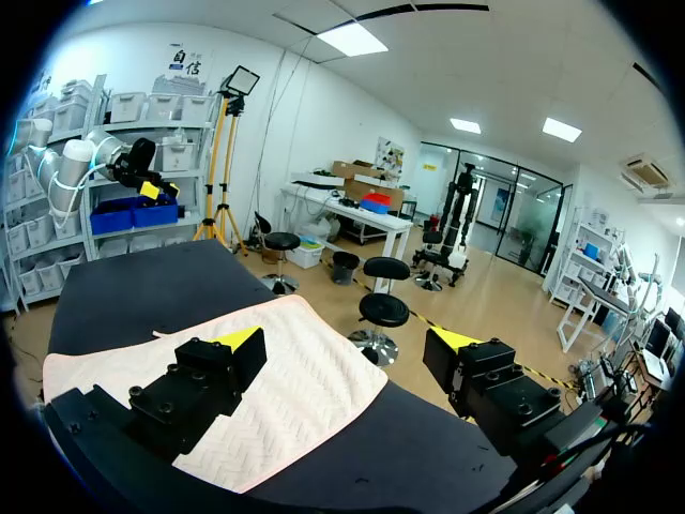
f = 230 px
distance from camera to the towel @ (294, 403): 0.3 m.
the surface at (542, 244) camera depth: 3.1 m.
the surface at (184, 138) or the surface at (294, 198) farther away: The surface at (294, 198).
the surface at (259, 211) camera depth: 2.4 m.
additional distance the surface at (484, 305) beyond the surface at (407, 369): 0.8 m.
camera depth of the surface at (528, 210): 3.2 m.
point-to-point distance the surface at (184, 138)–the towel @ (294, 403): 2.1 m.
